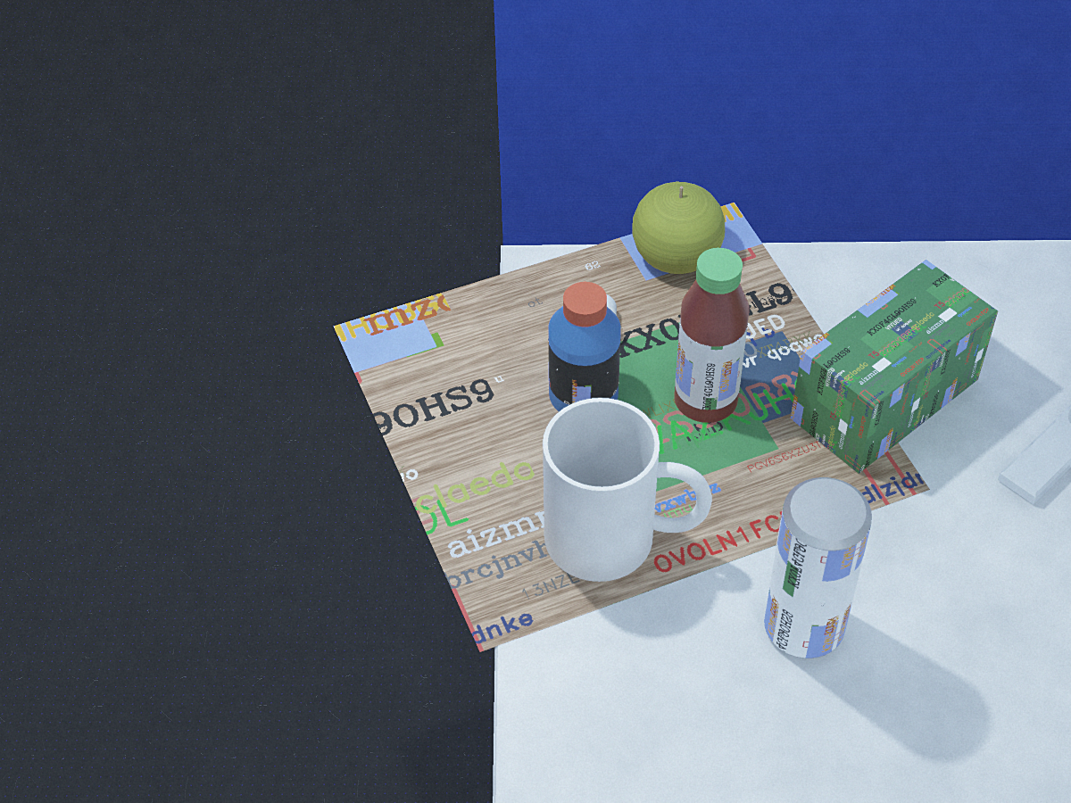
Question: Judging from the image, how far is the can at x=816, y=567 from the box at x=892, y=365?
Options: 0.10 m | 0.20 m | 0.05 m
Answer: 0.20 m

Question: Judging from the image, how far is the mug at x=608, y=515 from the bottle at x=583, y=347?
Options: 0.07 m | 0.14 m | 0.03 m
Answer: 0.14 m

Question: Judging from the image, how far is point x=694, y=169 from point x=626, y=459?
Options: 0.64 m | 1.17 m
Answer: 0.64 m

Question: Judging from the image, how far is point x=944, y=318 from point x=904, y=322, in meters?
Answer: 0.03 m

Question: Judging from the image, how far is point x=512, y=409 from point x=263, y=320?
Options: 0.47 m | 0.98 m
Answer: 0.98 m

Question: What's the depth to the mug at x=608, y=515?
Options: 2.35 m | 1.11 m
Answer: 1.11 m

